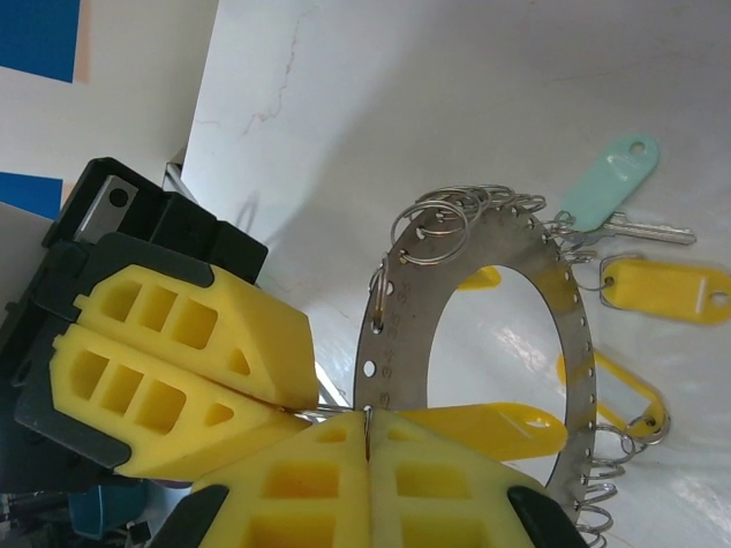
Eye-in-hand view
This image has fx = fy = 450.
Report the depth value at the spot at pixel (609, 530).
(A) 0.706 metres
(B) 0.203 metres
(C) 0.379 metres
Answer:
(B) 0.203 metres
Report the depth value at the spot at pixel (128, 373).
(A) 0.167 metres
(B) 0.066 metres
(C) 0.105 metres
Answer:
(C) 0.105 metres
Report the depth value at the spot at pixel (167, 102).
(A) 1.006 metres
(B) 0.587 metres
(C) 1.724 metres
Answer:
(B) 0.587 metres
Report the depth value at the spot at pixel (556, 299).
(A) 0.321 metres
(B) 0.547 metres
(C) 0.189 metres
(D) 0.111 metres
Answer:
(C) 0.189 metres
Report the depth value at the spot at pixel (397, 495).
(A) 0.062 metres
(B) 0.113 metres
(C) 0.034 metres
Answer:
(A) 0.062 metres
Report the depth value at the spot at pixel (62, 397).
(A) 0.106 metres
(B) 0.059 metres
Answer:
(A) 0.106 metres
